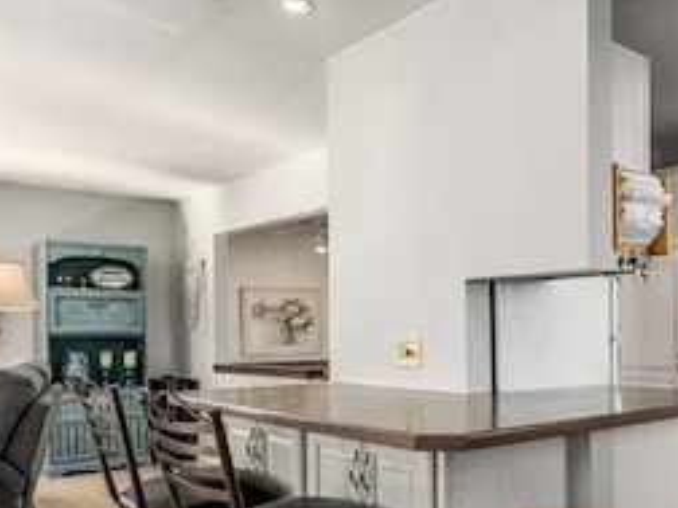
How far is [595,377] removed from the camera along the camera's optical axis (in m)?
2.68

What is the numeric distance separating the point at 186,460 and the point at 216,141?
3370 millimetres

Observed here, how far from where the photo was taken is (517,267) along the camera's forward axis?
2.35m

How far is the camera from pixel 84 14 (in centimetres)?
321

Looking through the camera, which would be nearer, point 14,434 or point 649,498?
point 649,498

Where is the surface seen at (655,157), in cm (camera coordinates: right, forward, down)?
(214, 478, -66)

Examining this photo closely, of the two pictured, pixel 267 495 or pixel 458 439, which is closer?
pixel 458 439

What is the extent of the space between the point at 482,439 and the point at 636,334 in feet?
9.64

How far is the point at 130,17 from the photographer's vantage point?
3.22 meters

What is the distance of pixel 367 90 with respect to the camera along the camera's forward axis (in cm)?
321

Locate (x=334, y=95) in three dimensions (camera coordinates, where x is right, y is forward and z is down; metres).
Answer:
(0.02, 3.42, -0.68)

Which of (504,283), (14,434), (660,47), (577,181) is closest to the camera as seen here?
(577,181)

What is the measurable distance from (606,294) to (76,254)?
491 cm

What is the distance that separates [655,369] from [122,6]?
3157mm

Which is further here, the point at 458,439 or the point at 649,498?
the point at 649,498

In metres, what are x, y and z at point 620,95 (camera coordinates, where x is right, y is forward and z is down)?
(1.02, 2.60, -0.57)

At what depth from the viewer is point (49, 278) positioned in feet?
21.5

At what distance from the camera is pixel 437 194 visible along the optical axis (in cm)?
273

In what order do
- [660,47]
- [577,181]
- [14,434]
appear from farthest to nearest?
[14,434]
[660,47]
[577,181]

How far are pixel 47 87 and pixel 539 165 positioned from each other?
2.77 metres

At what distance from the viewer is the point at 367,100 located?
10.5ft

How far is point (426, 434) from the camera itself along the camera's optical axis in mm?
1599

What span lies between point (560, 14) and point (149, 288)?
18.0 ft
